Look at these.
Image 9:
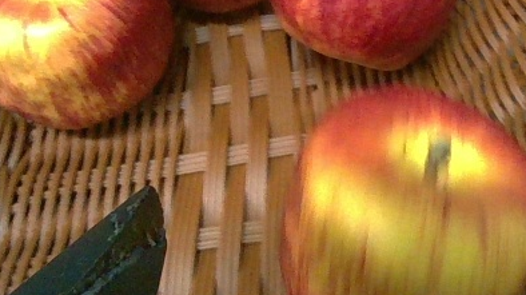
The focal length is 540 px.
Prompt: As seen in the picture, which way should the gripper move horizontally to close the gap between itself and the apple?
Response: left

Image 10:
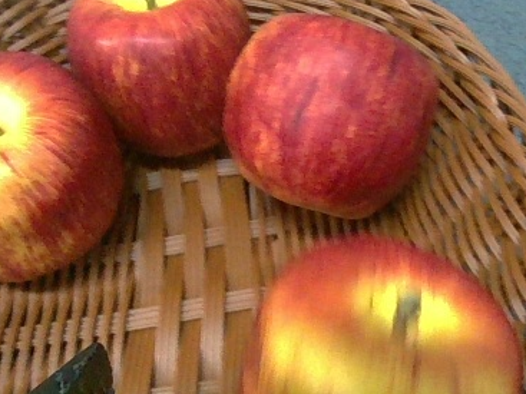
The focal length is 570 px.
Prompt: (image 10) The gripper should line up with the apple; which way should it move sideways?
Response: left

